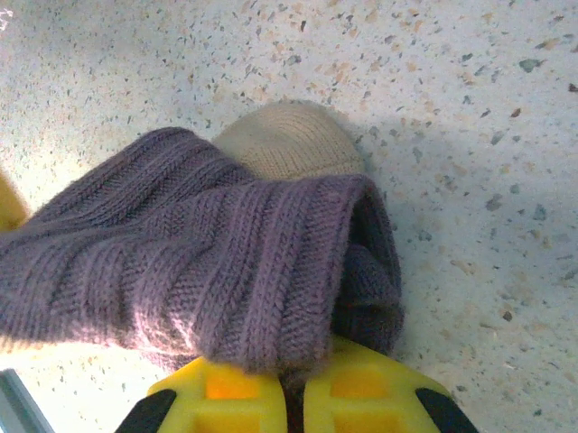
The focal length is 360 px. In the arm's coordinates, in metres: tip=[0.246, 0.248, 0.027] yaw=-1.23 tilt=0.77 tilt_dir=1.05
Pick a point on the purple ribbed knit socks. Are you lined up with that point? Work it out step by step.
Purple ribbed knit socks: at (199, 271)
Where the gripper would land if it went straight down: (331, 335)
Offset right in the image ≈ -0.003 m
Offset up in the image ≈ 0.022 m
Image right, in the arm's axes = (cos(yaw), sin(yaw)) = (cos(-1.23), sin(-1.23)) = (0.334, -0.942)
Image up, in the arm's axes = (-sin(yaw), cos(yaw)) = (0.942, 0.334)
Move = offset right × image right + offset up × image up = -0.003 × (0.334, -0.942) + 0.022 × (0.942, 0.334) = (0.020, 0.010) m
Target = tip + move = (0.246, 0.248) + (0.020, 0.010) = (0.266, 0.258) m
Length of the move = √(0.020² + 0.010²) = 0.022 m
Lined up (within 0.02 m)? 0.022 ≥ 0.02, so no
